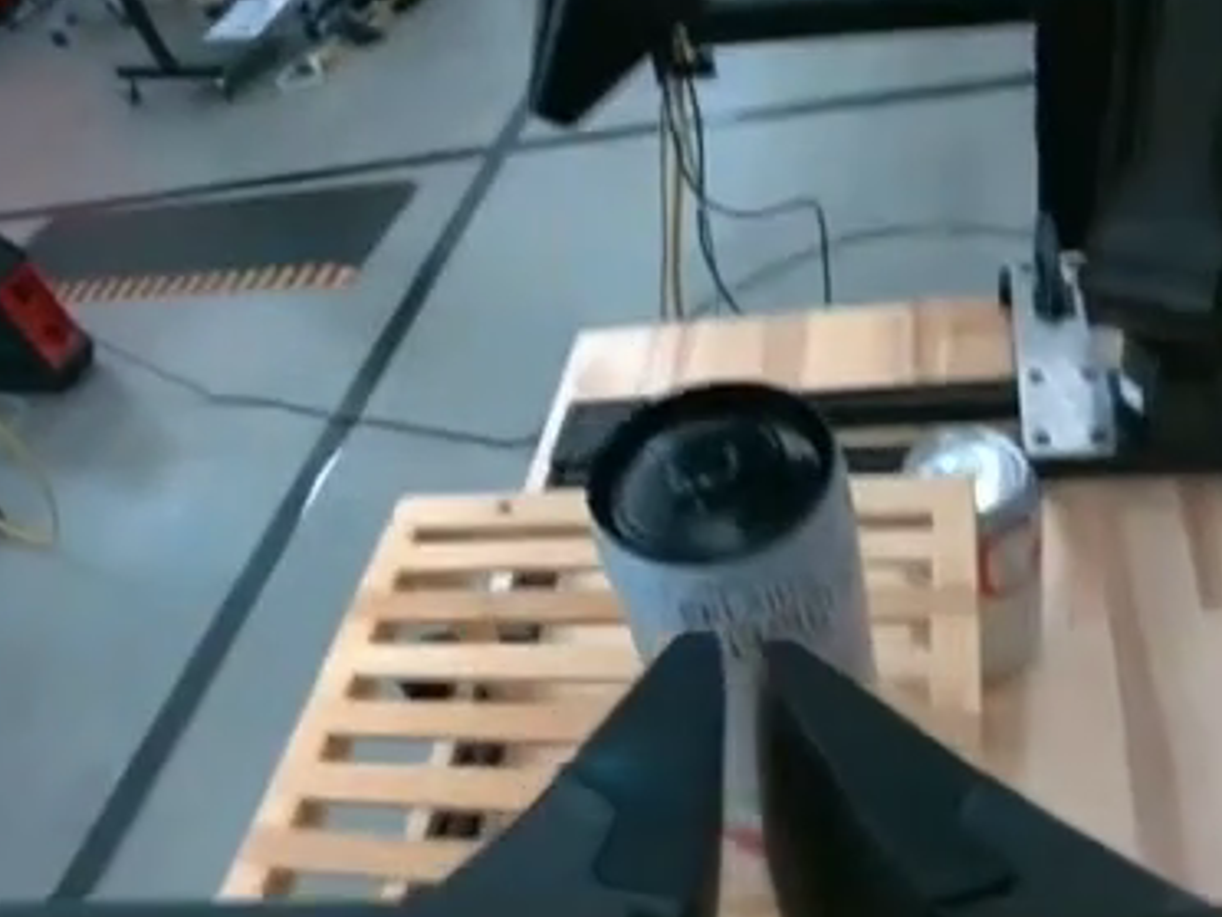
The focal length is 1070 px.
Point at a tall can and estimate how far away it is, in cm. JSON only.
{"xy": [721, 514], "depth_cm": 21.7}
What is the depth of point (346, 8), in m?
4.195
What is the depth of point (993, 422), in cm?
65.0
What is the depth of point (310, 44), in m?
4.146
